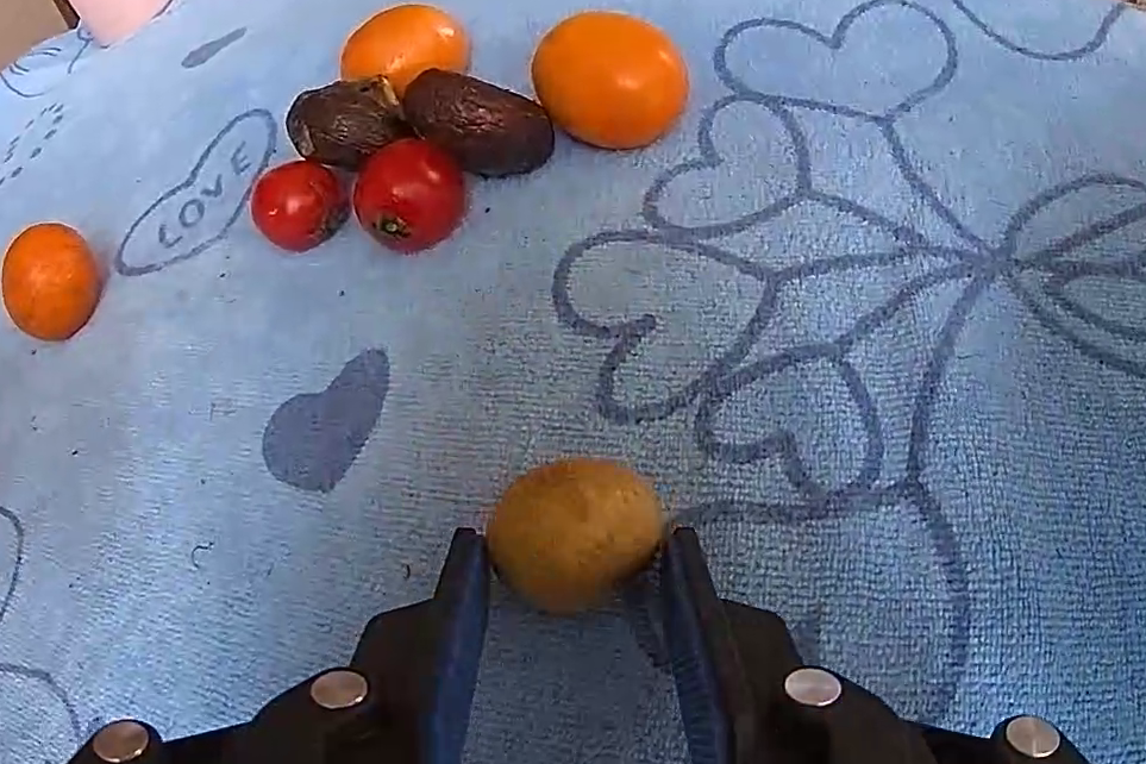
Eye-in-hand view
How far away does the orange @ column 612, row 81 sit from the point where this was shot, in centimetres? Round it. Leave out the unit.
17
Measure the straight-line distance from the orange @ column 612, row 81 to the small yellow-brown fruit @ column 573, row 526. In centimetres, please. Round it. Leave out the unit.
11
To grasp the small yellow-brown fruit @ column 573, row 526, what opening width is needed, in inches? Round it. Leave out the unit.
1
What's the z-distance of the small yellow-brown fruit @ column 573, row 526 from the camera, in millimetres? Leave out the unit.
114
